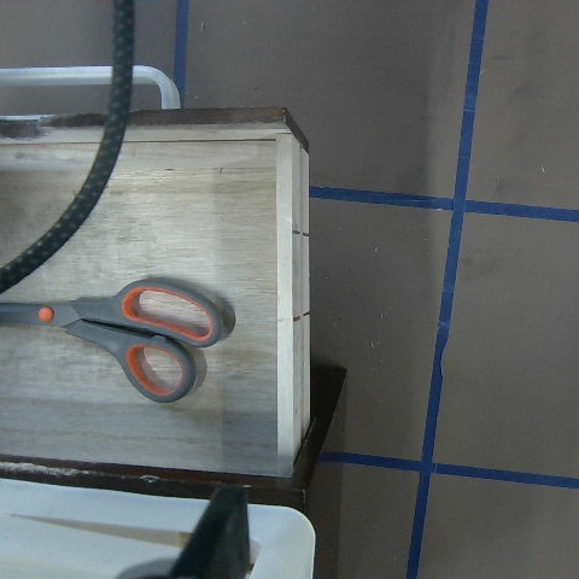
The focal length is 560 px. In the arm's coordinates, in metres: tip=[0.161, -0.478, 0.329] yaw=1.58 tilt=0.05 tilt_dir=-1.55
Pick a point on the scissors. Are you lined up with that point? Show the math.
Scissors: at (146, 325)
Where the gripper would land: (408, 316)
Offset right in the picture ≈ -0.174 m
Offset up in the picture ≈ 0.018 m
Picture right, in the arm's axes = (cos(yaw), sin(yaw)) = (cos(1.58), sin(1.58)) = (-0.009, 1.000)
Picture up, in the arm's axes = (-sin(yaw), cos(yaw)) = (-1.000, -0.009)
Move = offset right * picture right + offset up * picture up = -0.174 * (-0.009, 1.000) + 0.018 * (-1.000, -0.009) = (-0.016, -0.174) m
Target = tip + move = (0.161, -0.478) + (-0.016, -0.174) = (0.145, -0.652) m
Distance to move = sqrt((-0.016)^2 + (-0.174)^2) = 0.175 m
Lined up (within 0.02 m)? 0.175 >= 0.02, so no
